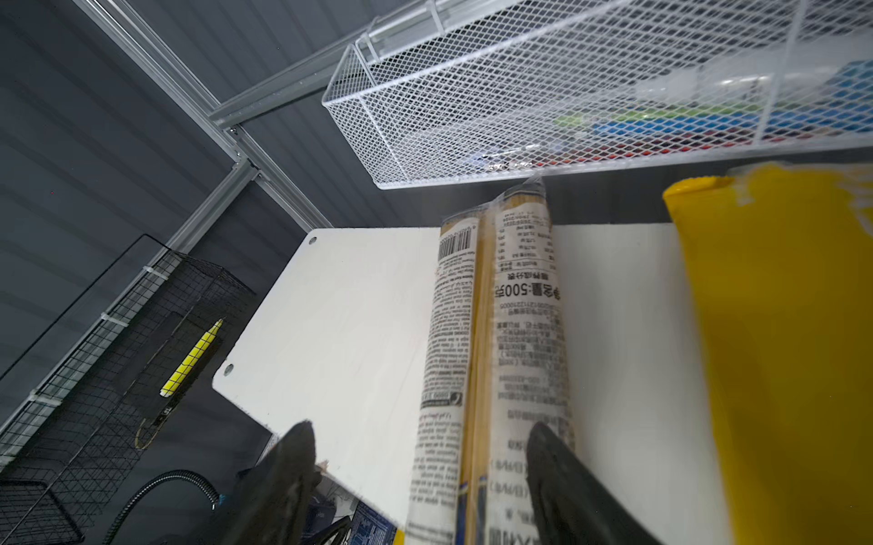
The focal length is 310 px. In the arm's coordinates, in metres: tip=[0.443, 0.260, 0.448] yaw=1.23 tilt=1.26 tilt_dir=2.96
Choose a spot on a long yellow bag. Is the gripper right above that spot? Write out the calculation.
Long yellow bag: pixel (774, 225)
Spot straight below the gripper: (481, 479)
Offset right in the picture ≈ 0.140 m
Offset up in the picture ≈ 0.072 m
Picture right, in the arm's axes = (cos(yaw), sin(yaw)) = (cos(1.23), sin(1.23)) = (0.334, 0.942)
Picture up, in the arm's axes = (-sin(yaw), cos(yaw)) = (-0.942, 0.334)
Move = offset right * picture right + offset up * picture up = 0.140 * (0.334, 0.942) + 0.072 * (-0.942, 0.334) = (-0.021, 0.156) m
Target = tip + move = (0.443, 0.260) + (-0.021, 0.156) = (0.422, 0.416) m
Distance to move = sqrt((-0.021)^2 + 0.156^2) = 0.157 m
Lined up (within 0.02 m)? 0.157 >= 0.02, so no
